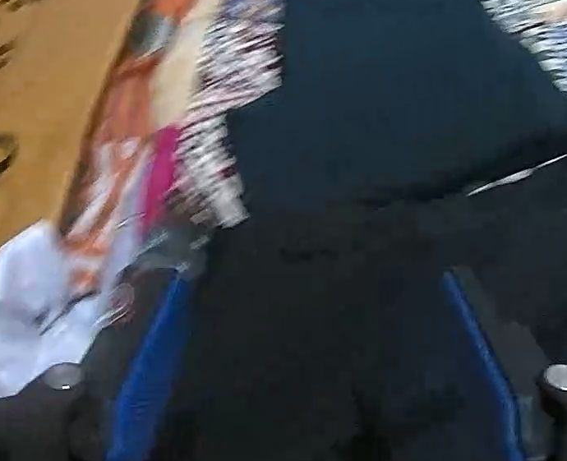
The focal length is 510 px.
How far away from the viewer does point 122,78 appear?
48.3cm

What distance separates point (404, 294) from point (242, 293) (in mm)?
84

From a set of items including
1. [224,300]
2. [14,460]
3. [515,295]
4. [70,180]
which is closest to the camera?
[14,460]

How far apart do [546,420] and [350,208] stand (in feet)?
0.795

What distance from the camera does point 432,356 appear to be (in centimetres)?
21.3

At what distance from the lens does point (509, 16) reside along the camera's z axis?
43.5 cm

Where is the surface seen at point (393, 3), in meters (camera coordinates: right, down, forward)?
(0.100, -0.206, 0.421)

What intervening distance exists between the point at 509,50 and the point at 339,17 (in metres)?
0.150

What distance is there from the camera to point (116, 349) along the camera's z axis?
0.283 ft

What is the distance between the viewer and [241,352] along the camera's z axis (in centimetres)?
24.5

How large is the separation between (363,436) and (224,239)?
14.4cm

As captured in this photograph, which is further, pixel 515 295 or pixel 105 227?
pixel 105 227

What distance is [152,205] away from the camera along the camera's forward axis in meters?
0.312

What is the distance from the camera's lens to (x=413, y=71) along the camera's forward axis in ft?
1.215

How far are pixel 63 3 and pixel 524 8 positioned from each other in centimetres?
50.8

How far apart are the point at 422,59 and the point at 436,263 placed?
20.8cm

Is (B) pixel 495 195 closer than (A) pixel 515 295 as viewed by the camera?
No

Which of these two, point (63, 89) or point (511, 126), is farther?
point (63, 89)

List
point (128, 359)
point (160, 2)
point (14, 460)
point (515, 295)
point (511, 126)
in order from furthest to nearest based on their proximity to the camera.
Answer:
point (160, 2) → point (511, 126) → point (515, 295) → point (128, 359) → point (14, 460)

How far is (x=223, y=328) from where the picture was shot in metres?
0.255

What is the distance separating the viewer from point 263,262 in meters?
0.274

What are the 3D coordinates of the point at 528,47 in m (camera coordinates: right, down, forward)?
(0.214, -0.154, 0.382)

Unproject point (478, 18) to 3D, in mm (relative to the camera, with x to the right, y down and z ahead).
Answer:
(183, -194, 417)
